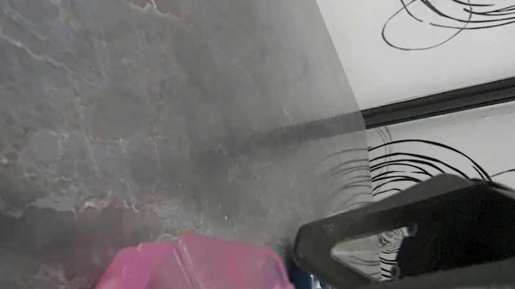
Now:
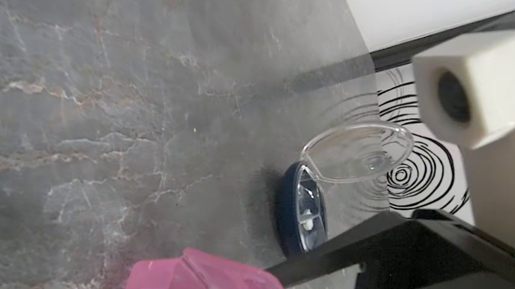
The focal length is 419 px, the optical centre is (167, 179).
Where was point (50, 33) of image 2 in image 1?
[115, 148]
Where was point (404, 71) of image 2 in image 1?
[393, 128]
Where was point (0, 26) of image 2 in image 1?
[78, 149]
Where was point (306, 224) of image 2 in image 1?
out of view
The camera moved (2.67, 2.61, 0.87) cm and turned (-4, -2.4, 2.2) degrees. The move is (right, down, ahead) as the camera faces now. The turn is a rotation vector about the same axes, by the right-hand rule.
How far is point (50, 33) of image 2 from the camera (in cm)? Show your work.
Match in image 1: (115, 148)
Lens distortion: small, but non-square pixels can throw off triangulation
Depth ≈ 14.2 cm
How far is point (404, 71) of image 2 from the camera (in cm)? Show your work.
Match in image 1: (393, 128)
Lens distortion: small, but non-square pixels can throw off triangulation
Depth ≈ 79.5 cm
